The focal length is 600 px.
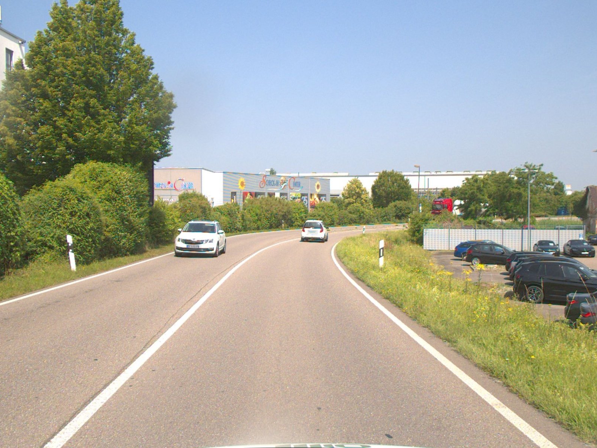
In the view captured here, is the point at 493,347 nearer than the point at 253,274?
Yes

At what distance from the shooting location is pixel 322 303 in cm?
1166

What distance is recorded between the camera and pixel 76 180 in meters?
22.0

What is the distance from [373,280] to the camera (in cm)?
1499

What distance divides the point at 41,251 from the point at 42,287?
14.5 ft

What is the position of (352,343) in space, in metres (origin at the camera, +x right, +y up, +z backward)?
(0.71, -1.48, -7.86)

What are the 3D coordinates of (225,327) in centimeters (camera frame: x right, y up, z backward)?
(-108, -146, -889)

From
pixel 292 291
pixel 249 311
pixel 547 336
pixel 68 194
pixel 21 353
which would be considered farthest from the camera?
pixel 68 194

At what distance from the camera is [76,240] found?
18.4 metres

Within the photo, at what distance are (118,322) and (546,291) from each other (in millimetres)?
21123

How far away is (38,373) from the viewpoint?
6067 mm

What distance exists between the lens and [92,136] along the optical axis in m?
22.8

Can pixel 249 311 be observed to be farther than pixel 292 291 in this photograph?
No

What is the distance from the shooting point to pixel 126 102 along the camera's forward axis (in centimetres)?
2503

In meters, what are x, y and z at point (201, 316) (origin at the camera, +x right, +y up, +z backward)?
(-1.57, -1.44, -9.77)

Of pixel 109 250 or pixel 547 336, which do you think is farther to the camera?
pixel 109 250

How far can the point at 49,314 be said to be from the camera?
994 cm

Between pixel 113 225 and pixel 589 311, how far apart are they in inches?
622

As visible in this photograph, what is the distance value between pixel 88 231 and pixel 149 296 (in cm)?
750

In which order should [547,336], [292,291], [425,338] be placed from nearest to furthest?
[547,336]
[425,338]
[292,291]

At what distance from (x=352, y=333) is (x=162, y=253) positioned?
63.7 feet

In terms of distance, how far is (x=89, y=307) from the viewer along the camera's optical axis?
10.8 meters

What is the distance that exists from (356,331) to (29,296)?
7085 millimetres
